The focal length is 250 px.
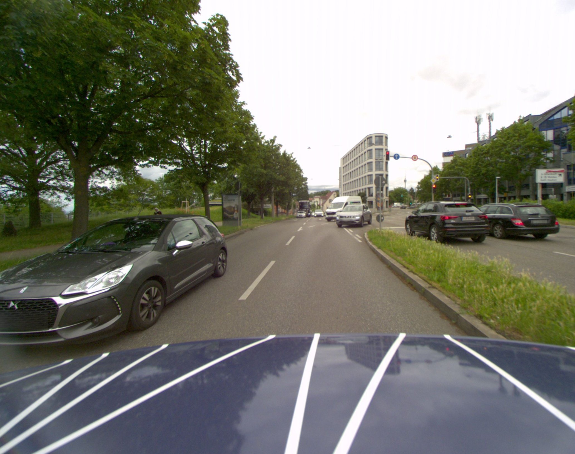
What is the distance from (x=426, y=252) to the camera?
22.0 ft

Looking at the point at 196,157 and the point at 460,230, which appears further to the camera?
the point at 196,157

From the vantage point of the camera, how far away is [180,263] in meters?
4.45

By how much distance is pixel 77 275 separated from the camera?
3.48m

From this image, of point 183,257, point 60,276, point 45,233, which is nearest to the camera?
point 60,276

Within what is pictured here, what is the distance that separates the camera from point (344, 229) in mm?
16948

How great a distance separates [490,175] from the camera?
40831 mm

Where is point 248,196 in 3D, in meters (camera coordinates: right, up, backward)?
(-5.90, 4.98, -40.72)

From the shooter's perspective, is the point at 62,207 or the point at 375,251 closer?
the point at 375,251

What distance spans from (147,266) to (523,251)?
10.1 metres

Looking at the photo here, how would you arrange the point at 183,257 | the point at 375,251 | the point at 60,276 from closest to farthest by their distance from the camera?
the point at 60,276
the point at 183,257
the point at 375,251

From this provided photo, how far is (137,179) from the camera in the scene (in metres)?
17.6

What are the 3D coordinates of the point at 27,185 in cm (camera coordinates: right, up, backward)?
(-1359, 226, -1510)

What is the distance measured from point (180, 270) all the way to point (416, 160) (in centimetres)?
2326

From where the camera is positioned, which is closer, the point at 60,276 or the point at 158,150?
the point at 60,276

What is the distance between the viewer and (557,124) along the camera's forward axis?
112 feet

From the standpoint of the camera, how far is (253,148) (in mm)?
15956

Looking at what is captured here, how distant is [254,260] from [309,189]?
45136 mm

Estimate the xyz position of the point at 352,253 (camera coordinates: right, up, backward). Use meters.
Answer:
(2.29, -0.90, -8.53)

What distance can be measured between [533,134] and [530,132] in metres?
0.96

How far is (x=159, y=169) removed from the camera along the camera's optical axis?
15139mm

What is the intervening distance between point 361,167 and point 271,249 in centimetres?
6849

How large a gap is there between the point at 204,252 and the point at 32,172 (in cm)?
1242
